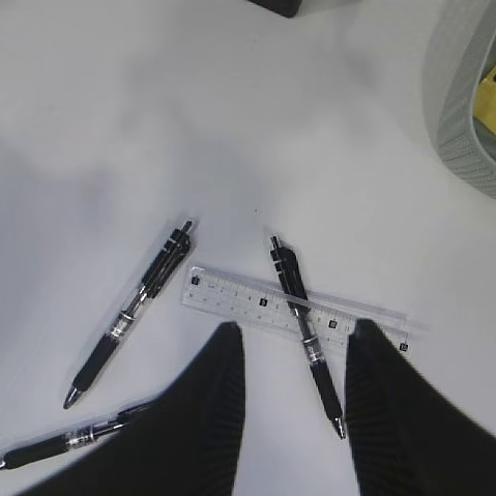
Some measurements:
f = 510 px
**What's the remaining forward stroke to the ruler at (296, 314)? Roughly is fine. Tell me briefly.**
Something like 19 centimeters.

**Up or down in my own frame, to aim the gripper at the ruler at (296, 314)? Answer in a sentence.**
Move down.

